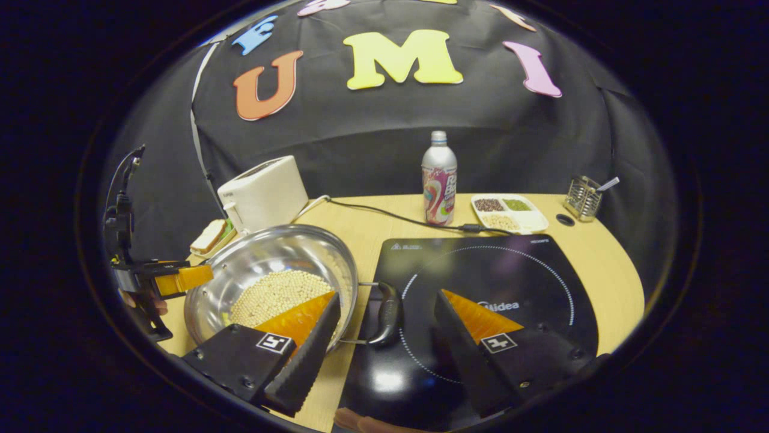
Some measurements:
To get the toaster out of the picture by the shortest sideways route, do I slide it left or right? Answer: left
To wedge a folded napkin into the gap between the toaster and the bottle at (439, 160), which side of the bottle at (439, 160) should it go against, from the camera's view: right or left? Answer: left
